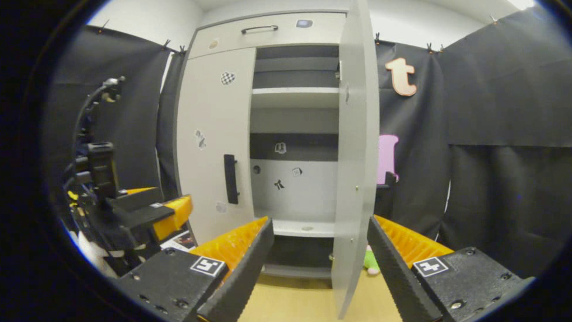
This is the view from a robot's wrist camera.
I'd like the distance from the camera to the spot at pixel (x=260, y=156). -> around 71.4 cm
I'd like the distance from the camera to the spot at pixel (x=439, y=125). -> around 72.1 cm
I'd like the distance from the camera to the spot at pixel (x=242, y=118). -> around 40.5 cm
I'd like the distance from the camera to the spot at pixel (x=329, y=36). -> around 34.4 cm
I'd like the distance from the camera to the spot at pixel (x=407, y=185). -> around 81.7 cm
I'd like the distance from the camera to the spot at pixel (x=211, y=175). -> around 44.3 cm
